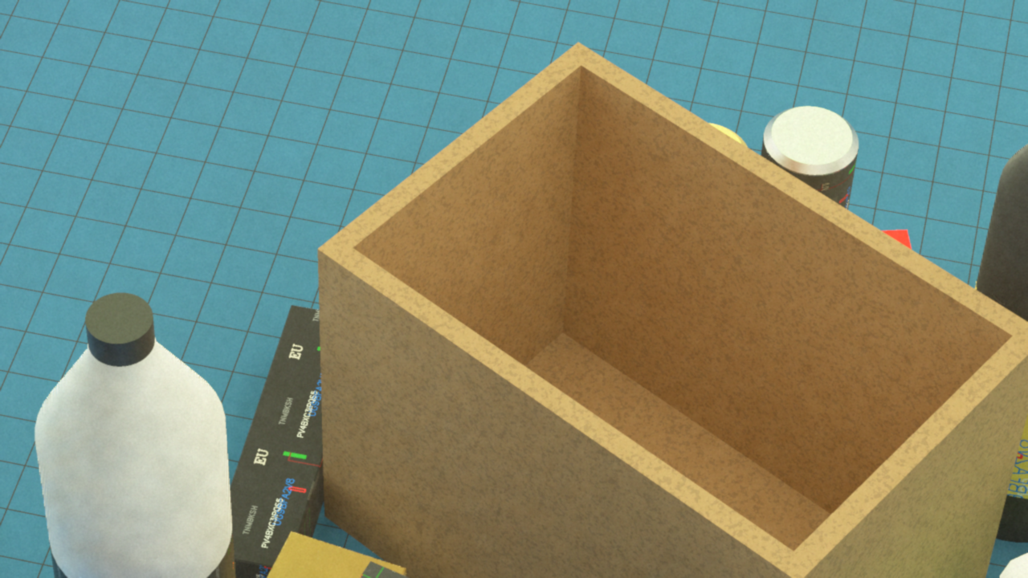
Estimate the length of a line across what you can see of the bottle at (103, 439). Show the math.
True size: about 8.7 cm
Opposite edges: (35, 444), (225, 431)
Apparent size = sqrt((225 - 35)^2 + (444 - 431)^2) = 190 px
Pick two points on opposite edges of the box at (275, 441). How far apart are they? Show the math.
True size: about 4.2 cm
Opposite edges: (245, 442), (322, 440)
Apparent size = sqrt((322 - 245)^2 + (442 - 440)^2) = 77 px
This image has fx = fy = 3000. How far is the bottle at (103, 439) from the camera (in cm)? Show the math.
Distance = focal length * true size / apparent size = 3000 * 8.7 / 190 = 137.4 cm
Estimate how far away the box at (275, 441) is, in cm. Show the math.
Distance = focal length * true size / apparent size = 3000 * 4.2 / 77 = 163.6 cm
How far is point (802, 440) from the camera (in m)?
1.634
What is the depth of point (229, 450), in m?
1.677
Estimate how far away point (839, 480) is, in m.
1.633
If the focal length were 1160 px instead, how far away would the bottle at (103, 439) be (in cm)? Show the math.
Distance = focal length * true size / apparent size = 1160 * 8.7 / 190 = 53.1 cm
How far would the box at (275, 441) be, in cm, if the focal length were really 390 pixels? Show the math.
Distance = focal length * true size / apparent size = 390 * 4.2 / 77 = 21.3 cm
